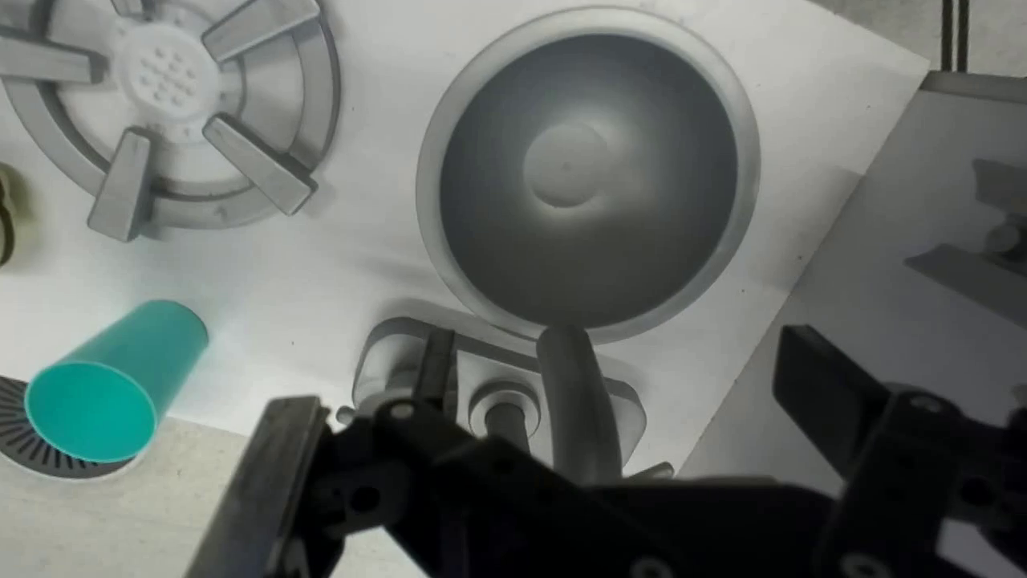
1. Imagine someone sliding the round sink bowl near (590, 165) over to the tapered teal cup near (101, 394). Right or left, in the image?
left
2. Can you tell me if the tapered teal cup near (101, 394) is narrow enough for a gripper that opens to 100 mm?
Yes.
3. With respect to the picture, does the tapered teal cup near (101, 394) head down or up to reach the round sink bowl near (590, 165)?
up
